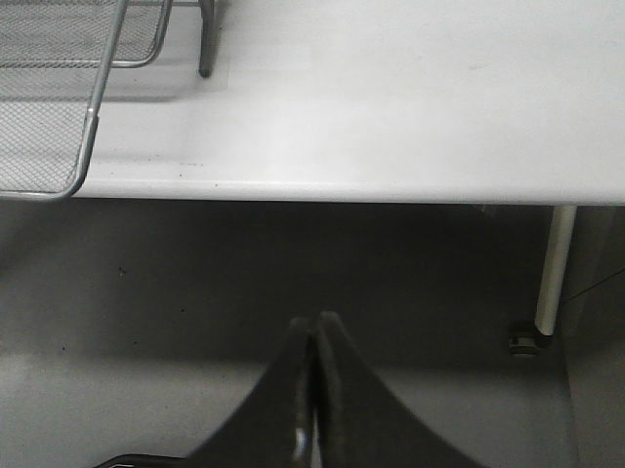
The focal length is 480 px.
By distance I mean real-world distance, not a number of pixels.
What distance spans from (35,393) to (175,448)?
353 millimetres

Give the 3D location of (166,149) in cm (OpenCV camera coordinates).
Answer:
(-12.4, -6.3, 41.9)

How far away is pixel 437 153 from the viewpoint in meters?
0.405

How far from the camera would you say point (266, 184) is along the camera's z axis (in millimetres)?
403

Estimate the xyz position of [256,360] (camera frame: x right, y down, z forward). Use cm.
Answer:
(-11.9, 30.7, 107.6)

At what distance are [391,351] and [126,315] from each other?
2.033ft

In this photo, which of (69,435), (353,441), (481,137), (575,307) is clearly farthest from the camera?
(69,435)

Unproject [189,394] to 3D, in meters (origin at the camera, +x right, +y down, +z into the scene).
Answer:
(-0.261, 0.376, 1.057)

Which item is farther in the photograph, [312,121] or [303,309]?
[303,309]

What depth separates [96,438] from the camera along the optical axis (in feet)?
3.390

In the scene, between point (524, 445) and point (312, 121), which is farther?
point (524, 445)

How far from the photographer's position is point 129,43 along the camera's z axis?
45.0cm

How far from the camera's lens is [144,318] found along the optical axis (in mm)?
1135

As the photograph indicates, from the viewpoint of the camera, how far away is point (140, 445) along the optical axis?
1.021 meters

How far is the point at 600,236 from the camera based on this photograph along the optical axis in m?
0.749

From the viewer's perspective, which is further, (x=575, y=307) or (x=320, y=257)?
(x=320, y=257)

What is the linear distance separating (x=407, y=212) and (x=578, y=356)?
0.468 m

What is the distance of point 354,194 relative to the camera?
40.0 cm

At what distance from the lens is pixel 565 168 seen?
395mm

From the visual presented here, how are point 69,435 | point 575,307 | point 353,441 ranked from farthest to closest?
point 69,435 → point 575,307 → point 353,441

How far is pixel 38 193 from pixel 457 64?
367mm

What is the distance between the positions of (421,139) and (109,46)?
0.250m

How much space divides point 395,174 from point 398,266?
29.79 inches
